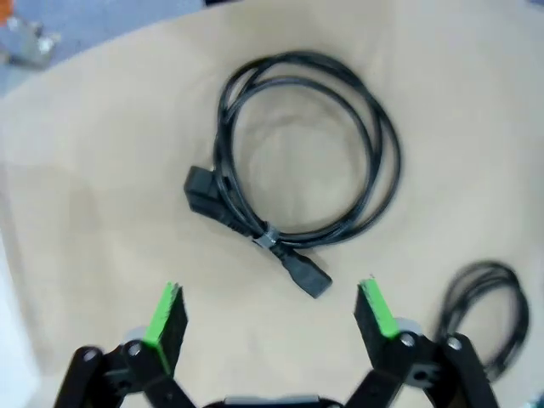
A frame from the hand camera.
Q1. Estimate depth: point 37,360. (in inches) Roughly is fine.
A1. It's 10 in away.

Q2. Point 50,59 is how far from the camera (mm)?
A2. It's 1078 mm away.

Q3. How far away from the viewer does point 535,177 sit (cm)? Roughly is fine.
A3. That's 27 cm.

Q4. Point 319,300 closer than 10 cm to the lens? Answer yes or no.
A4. No.

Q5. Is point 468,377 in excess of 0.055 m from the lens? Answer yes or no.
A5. Yes.

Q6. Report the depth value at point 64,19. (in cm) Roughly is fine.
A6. Depth: 106 cm.

